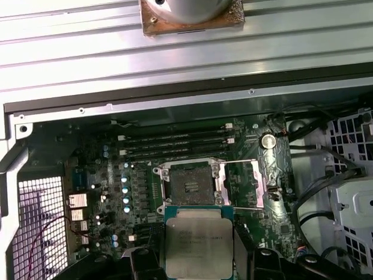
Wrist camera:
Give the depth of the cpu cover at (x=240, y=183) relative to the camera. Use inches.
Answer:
about 13.1 inches
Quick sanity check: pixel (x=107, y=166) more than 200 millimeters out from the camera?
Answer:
yes
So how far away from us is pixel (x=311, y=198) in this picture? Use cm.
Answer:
about 34.4 centimeters
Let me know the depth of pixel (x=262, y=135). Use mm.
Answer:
about 334 millimeters
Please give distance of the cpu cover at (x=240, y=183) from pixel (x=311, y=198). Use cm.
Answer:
about 11.0 centimeters
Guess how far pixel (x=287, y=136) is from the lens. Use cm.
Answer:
about 33.9 centimeters
